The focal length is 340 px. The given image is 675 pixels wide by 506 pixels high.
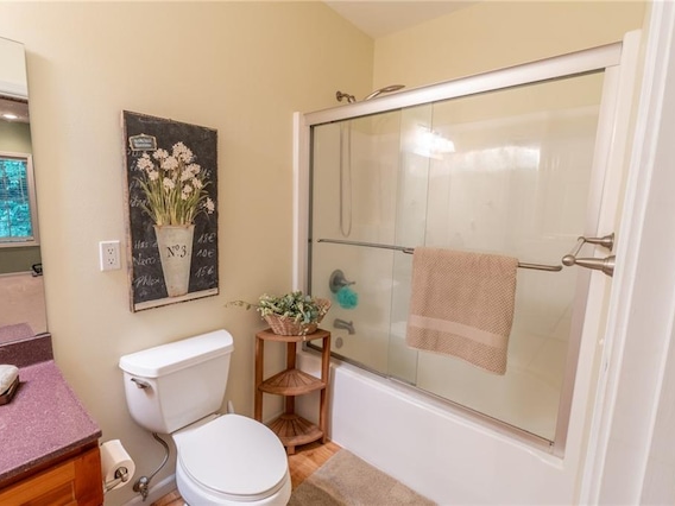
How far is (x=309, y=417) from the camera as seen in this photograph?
2097 mm

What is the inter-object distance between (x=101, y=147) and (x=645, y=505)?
5.37 feet

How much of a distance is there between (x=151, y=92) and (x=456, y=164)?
1709 mm

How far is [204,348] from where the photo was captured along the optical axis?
1.47m

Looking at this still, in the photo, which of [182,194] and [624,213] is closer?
[624,213]

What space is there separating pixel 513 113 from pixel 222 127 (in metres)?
1.55

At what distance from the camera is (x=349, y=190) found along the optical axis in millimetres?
2287

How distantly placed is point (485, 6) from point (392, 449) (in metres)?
2.55

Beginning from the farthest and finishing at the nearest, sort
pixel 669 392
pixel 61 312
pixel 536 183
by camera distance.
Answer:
pixel 536 183, pixel 61 312, pixel 669 392

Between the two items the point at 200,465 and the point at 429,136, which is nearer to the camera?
the point at 200,465

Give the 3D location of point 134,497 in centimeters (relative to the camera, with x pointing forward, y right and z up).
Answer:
(147, -91, -110)

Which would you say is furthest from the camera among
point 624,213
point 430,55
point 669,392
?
point 430,55

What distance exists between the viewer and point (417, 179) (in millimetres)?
2144

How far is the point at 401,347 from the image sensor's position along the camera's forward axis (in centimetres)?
207

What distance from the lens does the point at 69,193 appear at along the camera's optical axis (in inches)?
46.3

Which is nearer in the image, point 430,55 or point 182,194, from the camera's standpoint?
point 182,194

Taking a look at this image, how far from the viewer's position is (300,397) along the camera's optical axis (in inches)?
84.4

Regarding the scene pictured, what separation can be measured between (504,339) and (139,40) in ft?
6.26

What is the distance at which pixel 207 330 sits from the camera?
1661 millimetres

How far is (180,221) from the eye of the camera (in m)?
1.45

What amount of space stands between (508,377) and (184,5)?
2384 mm

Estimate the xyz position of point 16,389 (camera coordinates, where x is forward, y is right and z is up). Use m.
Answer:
(1.01, -1.01, -0.43)

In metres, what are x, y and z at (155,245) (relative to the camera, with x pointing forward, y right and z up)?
(1.40, -0.78, 0.03)
